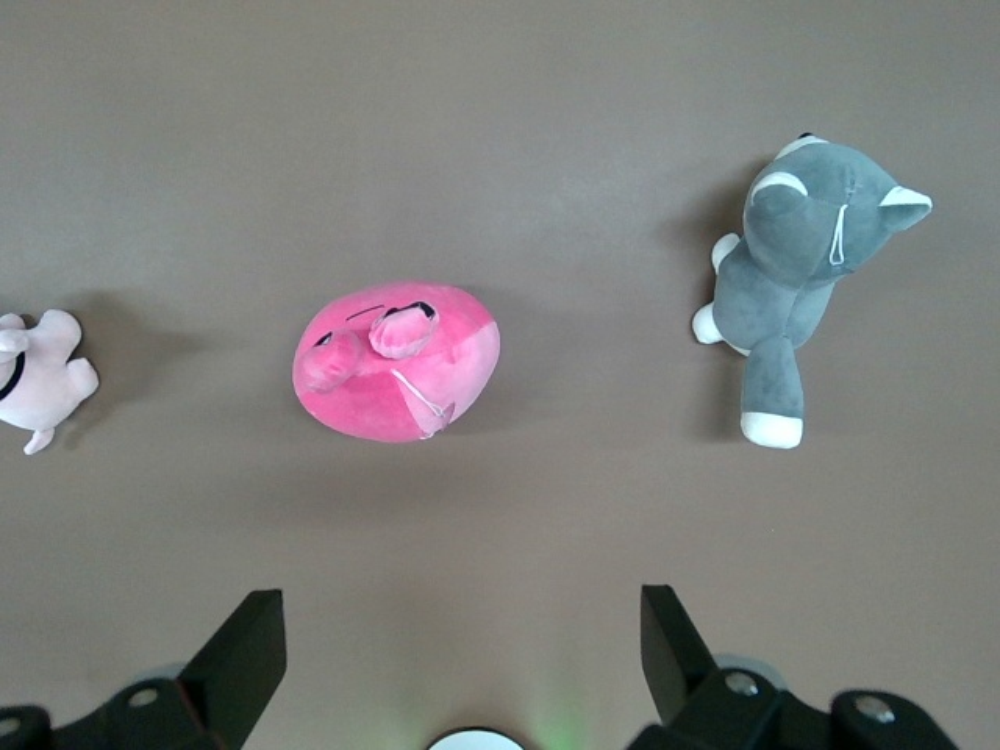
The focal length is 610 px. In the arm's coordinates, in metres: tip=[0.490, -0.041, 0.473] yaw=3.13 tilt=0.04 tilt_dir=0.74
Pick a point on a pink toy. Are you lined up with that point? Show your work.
Pink toy: at (399, 364)
Spot straight below the gripper: (501, 369)
Gap right in the picture ~ -0.077 m
Gap up in the picture ~ 0.025 m
Picture right, in the arm's axes = (cos(yaw), sin(yaw)) = (cos(3.13), sin(3.13)) = (-1.000, 0.012)
Picture up, in the arm's axes = (-sin(yaw), cos(yaw)) = (-0.012, -1.000)
Move = gap right * picture right + gap up * picture up = -0.077 * (-1.000, 0.012) + 0.025 * (-0.012, -1.000) = (0.077, -0.026) m
Target = tip + move = (0.490, -0.041) + (0.077, -0.026) = (0.567, -0.067) m
Length of the move = sqrt(0.077**2 + (-0.026)**2) = 0.081 m
Lined up (within 0.02 m)? 0.081 >= 0.02, so no
